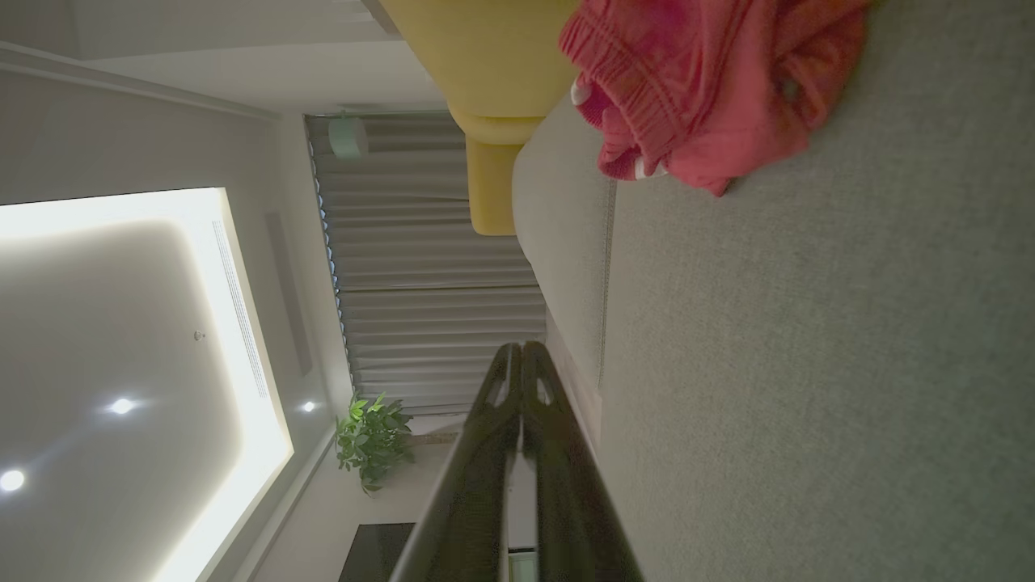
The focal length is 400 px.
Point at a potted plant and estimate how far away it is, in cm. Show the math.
Pixel: (371, 437)
Edge pixels: (335, 446), (410, 438)
Apparent size = sqrt((410 - 335)**2 + (446 - 438)**2) = 75 px
Real size ~ 63.1 cm
Distance = focal length * real size / apparent size = 400 * 63.1 / 75 = 336.5 cm
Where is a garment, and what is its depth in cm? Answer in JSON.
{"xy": [704, 89], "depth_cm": 13.6}
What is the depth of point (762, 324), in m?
0.169
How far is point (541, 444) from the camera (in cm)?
7.2
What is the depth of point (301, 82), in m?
2.154
